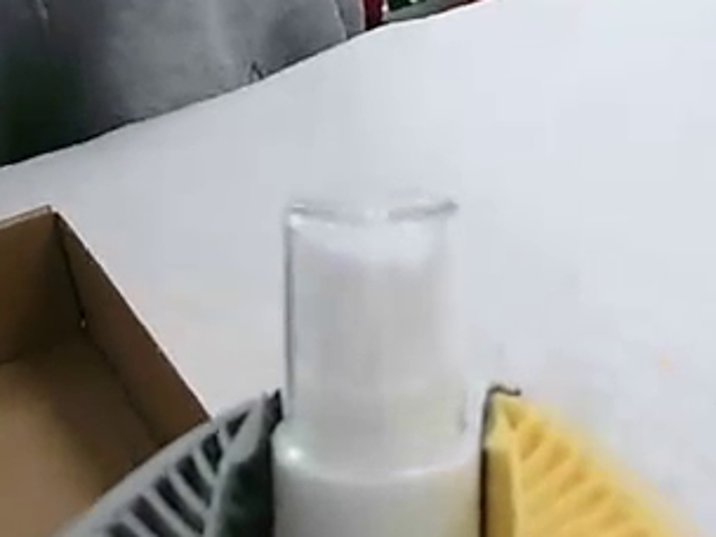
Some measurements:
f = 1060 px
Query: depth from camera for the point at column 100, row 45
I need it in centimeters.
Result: 46.1 cm
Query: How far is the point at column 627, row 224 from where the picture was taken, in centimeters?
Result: 42.6 cm
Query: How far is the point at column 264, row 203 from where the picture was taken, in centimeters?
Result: 44.8 cm
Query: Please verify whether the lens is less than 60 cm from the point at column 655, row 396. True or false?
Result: true
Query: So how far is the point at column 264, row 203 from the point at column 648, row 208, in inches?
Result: 6.3 in
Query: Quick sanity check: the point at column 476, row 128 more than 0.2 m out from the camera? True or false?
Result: true
